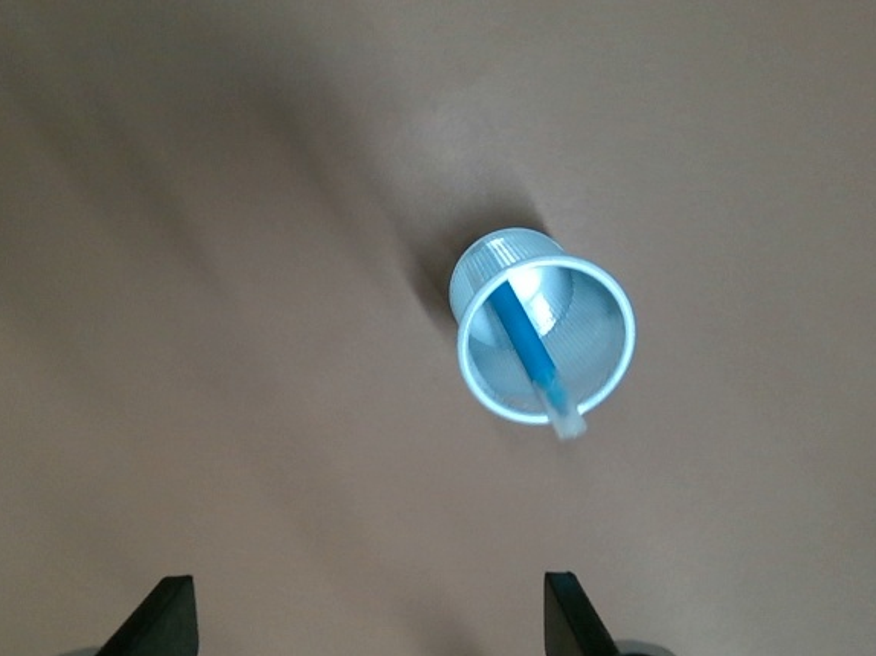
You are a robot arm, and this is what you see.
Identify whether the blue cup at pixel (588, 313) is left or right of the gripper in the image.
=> right
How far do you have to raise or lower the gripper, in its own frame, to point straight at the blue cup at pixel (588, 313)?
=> 0.070 meters up
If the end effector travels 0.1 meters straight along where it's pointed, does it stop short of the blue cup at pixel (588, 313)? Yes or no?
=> yes
